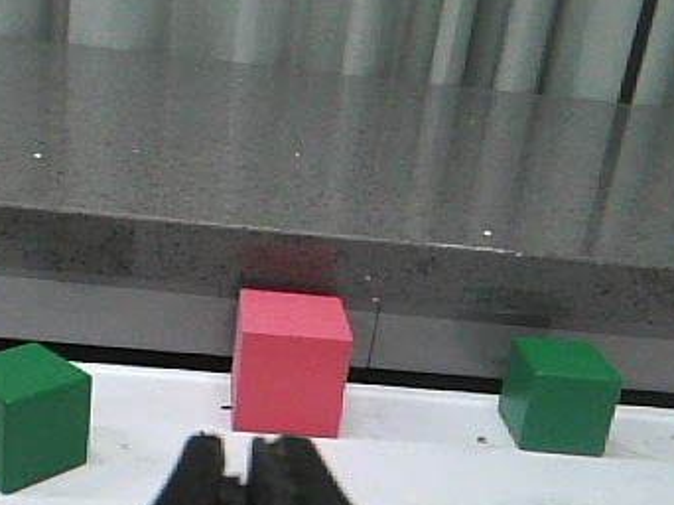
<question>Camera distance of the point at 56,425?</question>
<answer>17.6 in</answer>
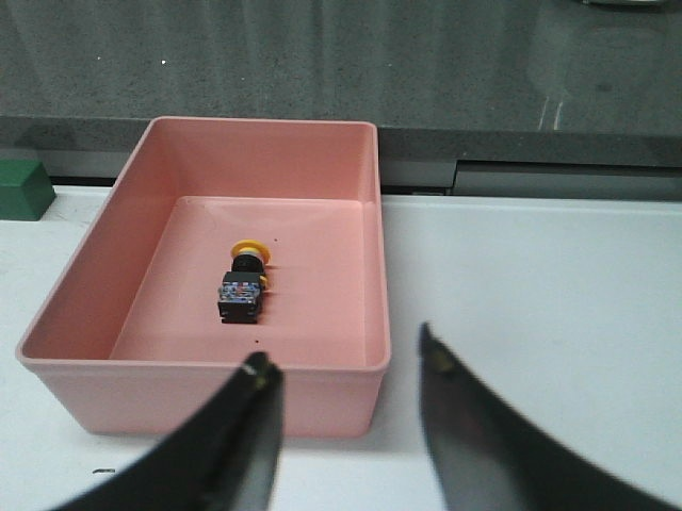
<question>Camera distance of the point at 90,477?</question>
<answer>14.9 in</answer>
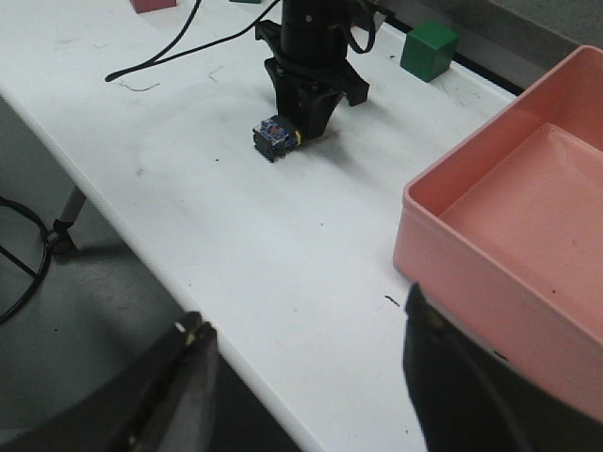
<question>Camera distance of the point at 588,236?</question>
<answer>18.0 in</answer>
